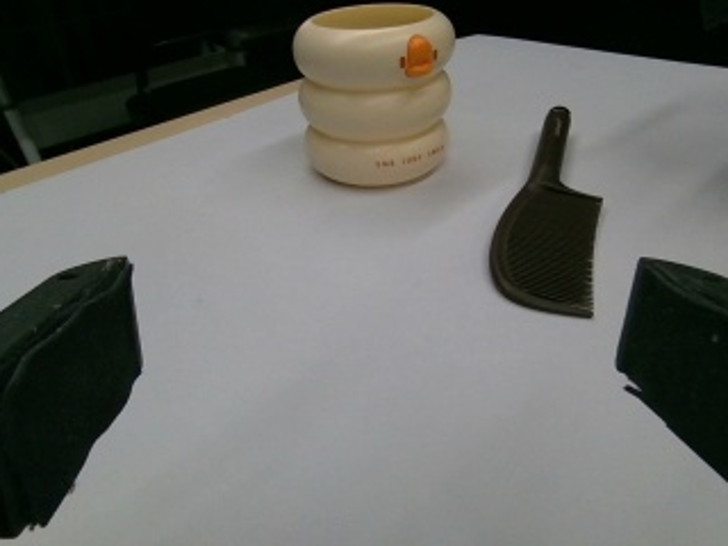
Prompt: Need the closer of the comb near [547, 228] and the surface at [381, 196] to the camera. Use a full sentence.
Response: Checking the comb near [547, 228] against the surface at [381, 196], the one with less depth is the comb near [547, 228].

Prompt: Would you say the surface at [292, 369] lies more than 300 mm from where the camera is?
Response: no

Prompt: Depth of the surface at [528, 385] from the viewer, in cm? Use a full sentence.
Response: Relative to the camera, the surface at [528, 385] sits at a depth of 20.2 cm.

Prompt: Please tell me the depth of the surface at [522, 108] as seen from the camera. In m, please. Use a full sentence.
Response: The surface at [522, 108] has a depth from the camera of 0.445 m.

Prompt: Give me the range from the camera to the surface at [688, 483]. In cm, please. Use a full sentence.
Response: The estimated depth of the surface at [688, 483] from the camera is 16.8 cm.

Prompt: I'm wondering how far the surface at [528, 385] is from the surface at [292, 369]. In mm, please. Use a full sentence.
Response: The distance of the surface at [292, 369] from the surface at [528, 385] is about 98 mm.

